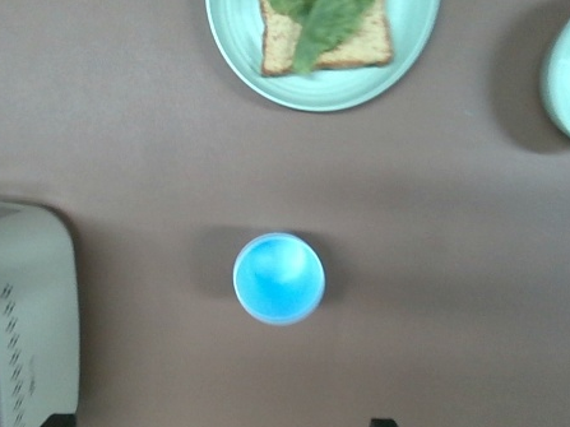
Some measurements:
Is the blue cup at (278, 270) small enough across to fit a 20 cm opening? Format: JSON
=> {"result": true}
What's the depth of the blue cup at (278, 270) in this frame? In centimeters, please. Format: JSON
=> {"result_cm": 49.6}
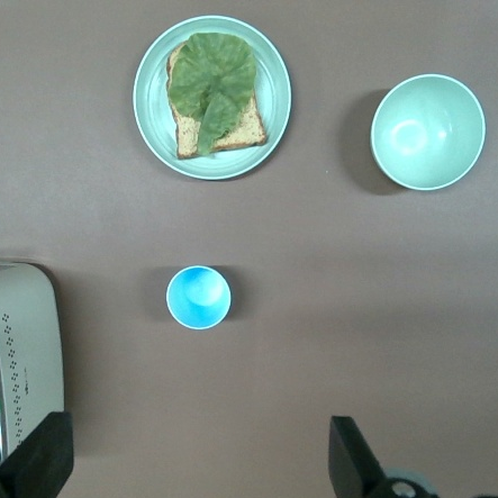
What's the depth of the blue cup at (197, 292) in this frame? In centimeters, please. Format: JSON
=> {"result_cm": 59.7}
